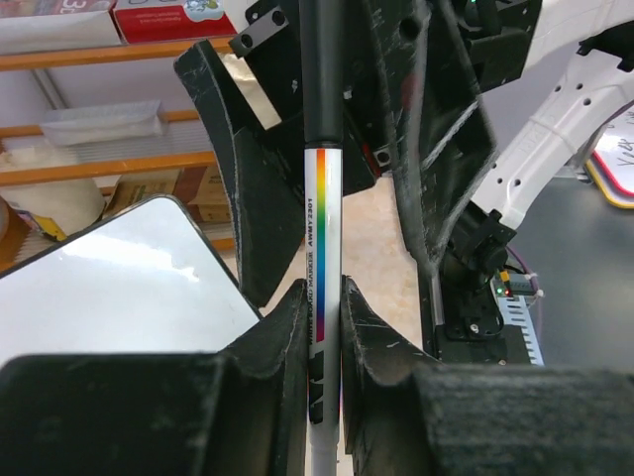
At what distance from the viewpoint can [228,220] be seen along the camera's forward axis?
643 millimetres

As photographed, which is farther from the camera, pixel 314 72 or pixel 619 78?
pixel 619 78

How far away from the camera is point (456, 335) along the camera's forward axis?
50.6cm

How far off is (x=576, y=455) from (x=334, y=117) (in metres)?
0.091

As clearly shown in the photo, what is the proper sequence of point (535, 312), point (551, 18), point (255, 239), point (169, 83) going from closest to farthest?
point (255, 239) < point (551, 18) < point (535, 312) < point (169, 83)

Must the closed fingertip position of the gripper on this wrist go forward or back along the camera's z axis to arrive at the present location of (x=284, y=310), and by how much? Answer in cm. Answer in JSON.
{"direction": "back", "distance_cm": 4.1}

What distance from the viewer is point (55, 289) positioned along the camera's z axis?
0.377 m

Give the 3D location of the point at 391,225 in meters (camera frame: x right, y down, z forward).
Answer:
(0.119, -0.022, 0.661)

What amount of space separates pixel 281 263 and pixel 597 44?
1.423ft

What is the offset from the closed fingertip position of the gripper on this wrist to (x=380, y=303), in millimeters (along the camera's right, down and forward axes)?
(83, 74, 404)

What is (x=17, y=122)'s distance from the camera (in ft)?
2.545

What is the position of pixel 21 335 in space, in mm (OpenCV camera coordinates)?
(-277, 89, 352)

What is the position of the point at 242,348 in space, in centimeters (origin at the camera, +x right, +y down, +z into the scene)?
(-1.7, 2.3, 8.2)

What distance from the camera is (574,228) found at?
63.2 centimetres

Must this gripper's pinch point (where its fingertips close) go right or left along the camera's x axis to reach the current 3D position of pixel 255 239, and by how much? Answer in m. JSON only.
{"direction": "left", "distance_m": 0.030}

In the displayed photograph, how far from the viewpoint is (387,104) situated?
129mm

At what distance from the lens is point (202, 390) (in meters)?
0.036

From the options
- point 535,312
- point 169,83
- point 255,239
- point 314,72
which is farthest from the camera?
point 169,83

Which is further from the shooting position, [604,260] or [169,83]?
[169,83]

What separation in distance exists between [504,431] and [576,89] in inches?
18.74

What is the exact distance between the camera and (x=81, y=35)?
471 millimetres

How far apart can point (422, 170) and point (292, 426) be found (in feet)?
0.299

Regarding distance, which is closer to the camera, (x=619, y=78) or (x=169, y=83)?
(x=619, y=78)

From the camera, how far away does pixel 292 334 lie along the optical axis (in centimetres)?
9.1

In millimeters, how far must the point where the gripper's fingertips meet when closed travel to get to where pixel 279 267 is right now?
33

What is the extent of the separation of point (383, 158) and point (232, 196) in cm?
7.6

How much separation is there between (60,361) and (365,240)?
2.007ft
